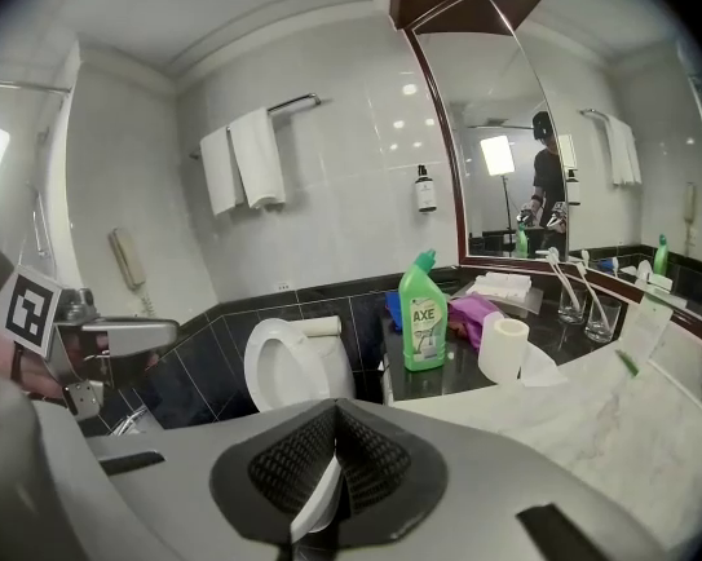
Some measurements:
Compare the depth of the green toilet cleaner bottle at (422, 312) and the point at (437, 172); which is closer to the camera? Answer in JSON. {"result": "green toilet cleaner bottle at (422, 312)"}
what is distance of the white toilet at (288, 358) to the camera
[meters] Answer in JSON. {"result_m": 0.675}
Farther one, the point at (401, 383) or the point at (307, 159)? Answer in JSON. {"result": "point at (307, 159)"}
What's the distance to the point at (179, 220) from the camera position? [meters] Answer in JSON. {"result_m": 0.703}
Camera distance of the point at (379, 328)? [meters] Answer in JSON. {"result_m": 0.851}
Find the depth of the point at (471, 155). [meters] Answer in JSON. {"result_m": 0.613}
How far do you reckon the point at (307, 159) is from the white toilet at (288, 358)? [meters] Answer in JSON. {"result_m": 0.775}
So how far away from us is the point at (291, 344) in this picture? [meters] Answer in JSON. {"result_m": 0.638}
